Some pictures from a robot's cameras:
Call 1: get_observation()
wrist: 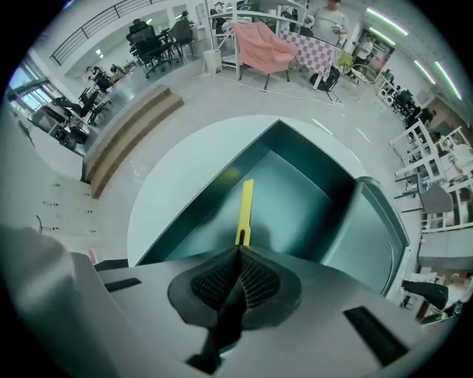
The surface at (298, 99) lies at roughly 127.7 centimetres from the camera.
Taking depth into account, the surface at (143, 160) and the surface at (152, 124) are 55.0 centimetres apart.
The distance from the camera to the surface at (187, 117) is 121.4 centimetres.
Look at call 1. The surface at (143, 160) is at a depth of 106.8 centimetres.
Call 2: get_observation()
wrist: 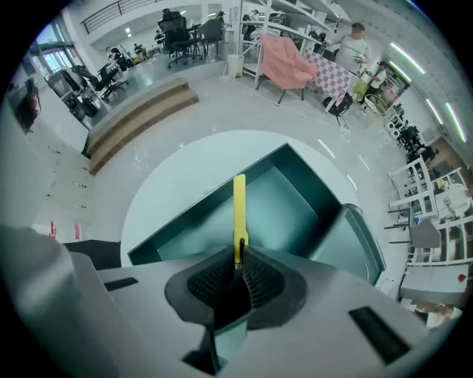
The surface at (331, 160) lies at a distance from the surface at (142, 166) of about 229.8 centimetres.
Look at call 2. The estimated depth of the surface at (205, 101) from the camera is 136.7 centimetres.
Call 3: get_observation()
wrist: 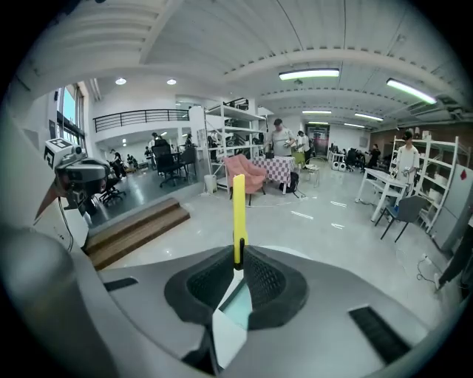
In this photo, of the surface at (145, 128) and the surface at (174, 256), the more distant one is the surface at (145, 128).
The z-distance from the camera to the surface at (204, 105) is 930.3 centimetres.
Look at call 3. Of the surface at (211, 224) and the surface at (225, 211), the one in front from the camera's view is the surface at (211, 224).
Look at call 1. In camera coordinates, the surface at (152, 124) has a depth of 114.7 centimetres.
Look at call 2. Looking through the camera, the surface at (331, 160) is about 120.5 centimetres away.
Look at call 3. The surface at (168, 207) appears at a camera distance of 197.8 centimetres.
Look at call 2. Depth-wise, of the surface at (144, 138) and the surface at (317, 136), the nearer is the surface at (144, 138).
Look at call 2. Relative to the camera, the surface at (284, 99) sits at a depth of 152.0 centimetres.
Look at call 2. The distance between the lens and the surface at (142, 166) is 98.4 centimetres.
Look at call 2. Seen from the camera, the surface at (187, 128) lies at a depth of 117.6 centimetres.
